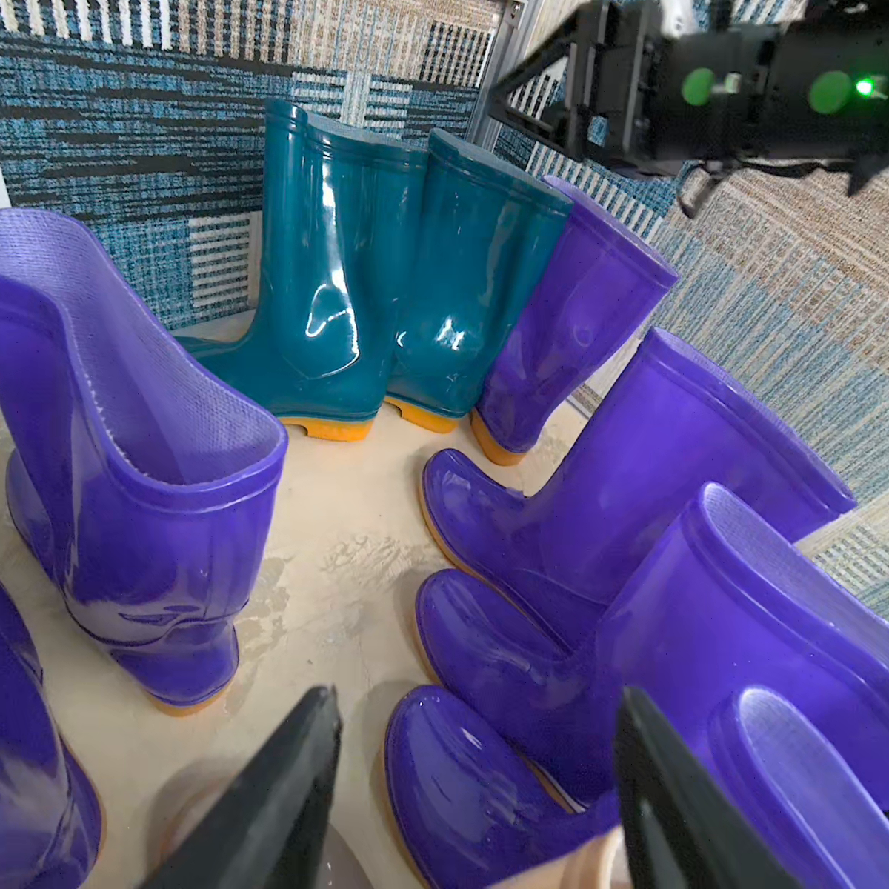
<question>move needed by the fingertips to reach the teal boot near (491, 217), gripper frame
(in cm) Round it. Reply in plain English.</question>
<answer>1 centimeter to the right, 5 centimeters up and 44 centimeters forward in the gripper frame.</answer>
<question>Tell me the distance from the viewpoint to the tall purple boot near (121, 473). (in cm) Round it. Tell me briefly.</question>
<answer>I'd say 16 centimeters.</answer>
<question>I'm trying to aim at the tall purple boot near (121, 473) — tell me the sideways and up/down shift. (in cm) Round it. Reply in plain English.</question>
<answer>11 centimeters to the left and 1 centimeter up in the gripper's own frame.</answer>
